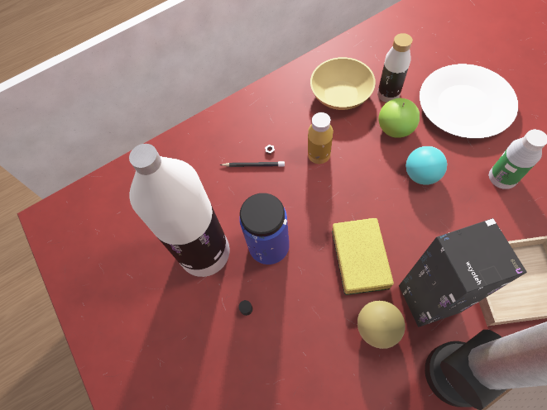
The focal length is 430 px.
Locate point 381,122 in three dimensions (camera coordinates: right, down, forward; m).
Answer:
(0.194, -0.149, 0.773)

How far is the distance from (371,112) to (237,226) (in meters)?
0.344

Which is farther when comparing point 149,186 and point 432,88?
point 432,88

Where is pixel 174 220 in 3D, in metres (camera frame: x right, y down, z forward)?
(-0.118, 0.018, 0.500)

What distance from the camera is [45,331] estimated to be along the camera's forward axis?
4.993 feet

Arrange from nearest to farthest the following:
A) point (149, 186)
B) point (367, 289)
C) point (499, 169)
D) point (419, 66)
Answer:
point (149, 186) → point (367, 289) → point (499, 169) → point (419, 66)

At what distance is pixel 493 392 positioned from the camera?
49.6 centimetres

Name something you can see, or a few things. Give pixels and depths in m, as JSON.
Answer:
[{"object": "plate", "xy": [468, 101], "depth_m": 0.820}, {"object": "bowl", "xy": [343, 83], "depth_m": 0.858}, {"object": "bottle", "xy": [395, 68], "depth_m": 0.752}, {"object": "pencil", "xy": [254, 164], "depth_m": 0.785}]

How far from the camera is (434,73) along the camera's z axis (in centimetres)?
83.3

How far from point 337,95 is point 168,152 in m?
0.351

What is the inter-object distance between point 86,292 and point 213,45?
59.8 cm

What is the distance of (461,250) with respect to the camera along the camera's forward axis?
47.9cm

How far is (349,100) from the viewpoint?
83.9cm

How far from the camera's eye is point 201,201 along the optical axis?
52.6cm

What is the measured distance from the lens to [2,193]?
5.857 feet

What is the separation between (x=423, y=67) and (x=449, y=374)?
1.960 ft

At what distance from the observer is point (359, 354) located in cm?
64.2
